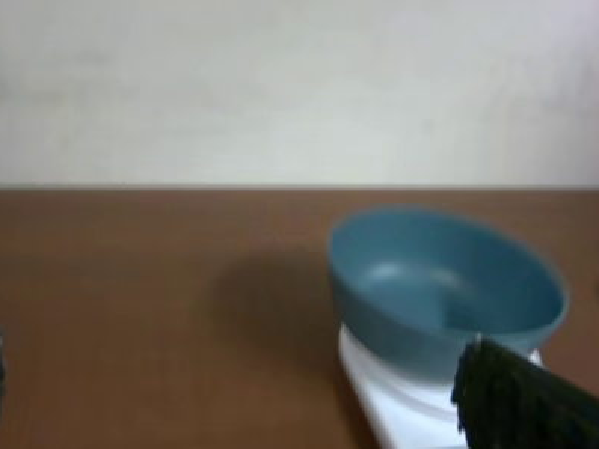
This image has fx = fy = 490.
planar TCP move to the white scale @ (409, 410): right by 0.118 meters and down by 0.213 meters
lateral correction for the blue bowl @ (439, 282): right
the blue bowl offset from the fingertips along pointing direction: 0.280 meters
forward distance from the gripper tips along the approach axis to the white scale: 0.162 meters
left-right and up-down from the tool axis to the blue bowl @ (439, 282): right by 0.178 meters and down by 0.194 meters
